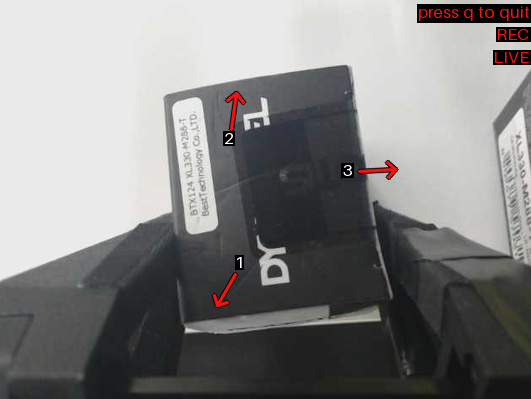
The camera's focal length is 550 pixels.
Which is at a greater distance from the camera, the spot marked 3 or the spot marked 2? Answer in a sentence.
The more distant is the spot marked 3.

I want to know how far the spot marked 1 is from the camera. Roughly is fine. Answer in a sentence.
It's roughly 12 centimetres from the lens.

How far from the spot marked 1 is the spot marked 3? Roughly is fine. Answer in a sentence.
I'd say 9 centimetres.

